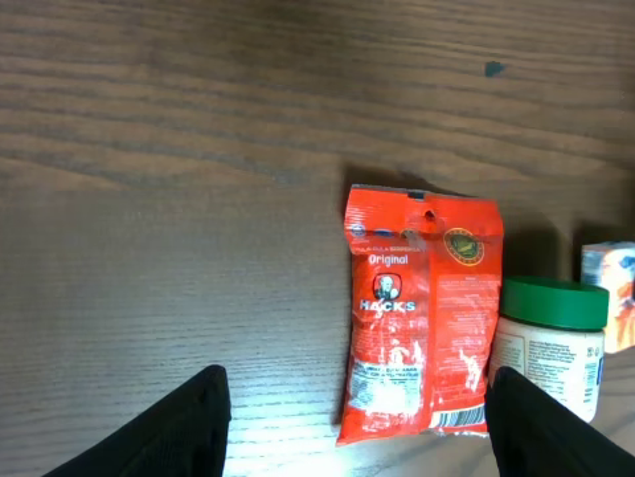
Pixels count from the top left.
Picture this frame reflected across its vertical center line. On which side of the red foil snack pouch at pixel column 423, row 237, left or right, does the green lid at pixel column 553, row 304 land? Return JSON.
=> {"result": "left"}
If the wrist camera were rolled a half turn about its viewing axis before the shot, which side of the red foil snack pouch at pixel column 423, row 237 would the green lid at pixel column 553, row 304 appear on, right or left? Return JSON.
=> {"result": "left"}
